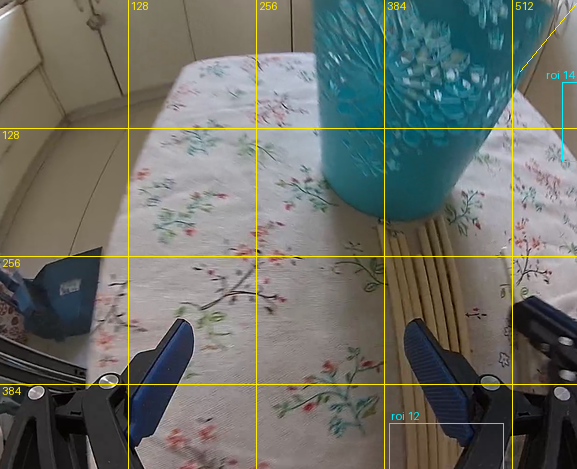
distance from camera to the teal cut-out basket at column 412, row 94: 9.8 cm.
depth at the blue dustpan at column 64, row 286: 59.3 cm.
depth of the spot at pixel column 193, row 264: 16.4 cm.
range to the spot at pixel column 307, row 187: 19.4 cm.
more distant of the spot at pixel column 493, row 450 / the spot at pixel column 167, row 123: The spot at pixel column 167, row 123.
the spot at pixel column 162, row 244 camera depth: 17.1 cm.
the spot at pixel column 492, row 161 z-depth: 21.1 cm.
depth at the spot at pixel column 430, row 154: 12.3 cm.
